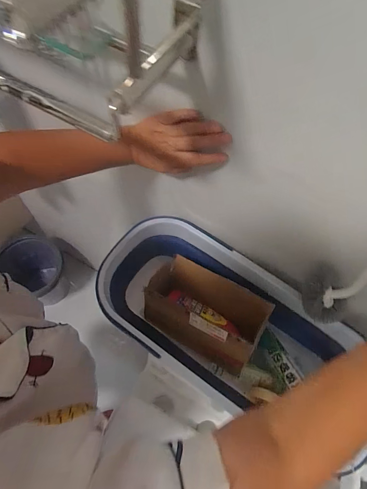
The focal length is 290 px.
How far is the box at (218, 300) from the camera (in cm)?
60.4
